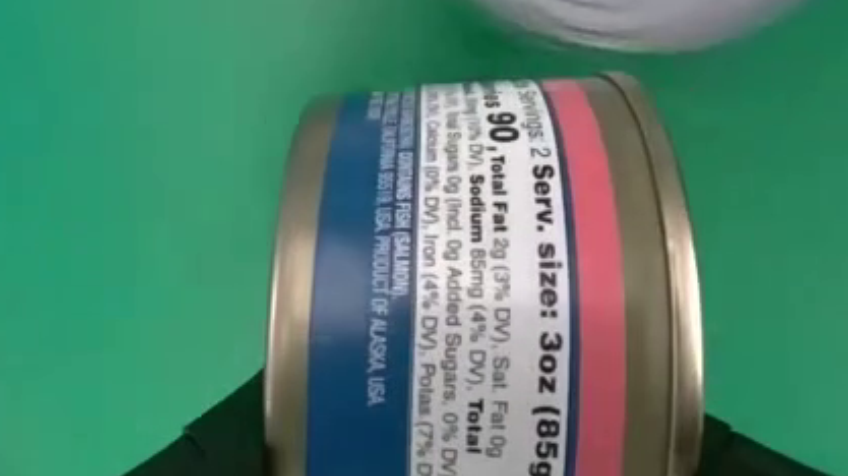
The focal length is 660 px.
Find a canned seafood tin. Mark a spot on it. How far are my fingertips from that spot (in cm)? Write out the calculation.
Where the fingertips would meet: pixel (431, 384), depth: about 11.0 cm
Canned seafood tin: pixel (482, 367), depth: about 7.0 cm
Forward = object depth - fingertip depth = 7.0 - 11.0 = -4.0 cm
Right of the fingertips: about 0.2 cm
Down from the fingertips: about -0.9 cm
Straight-line distance = sqrt(forward^2 + right^2 + down^2) = sqrt((-4.0)^2 + 0.2^2 + (-0.9)^2) = 4.1 cm
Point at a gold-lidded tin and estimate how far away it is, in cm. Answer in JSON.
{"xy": [659, 273], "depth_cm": 7.3}
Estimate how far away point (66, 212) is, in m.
0.180
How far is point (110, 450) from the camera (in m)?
0.199
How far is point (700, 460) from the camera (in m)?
0.071
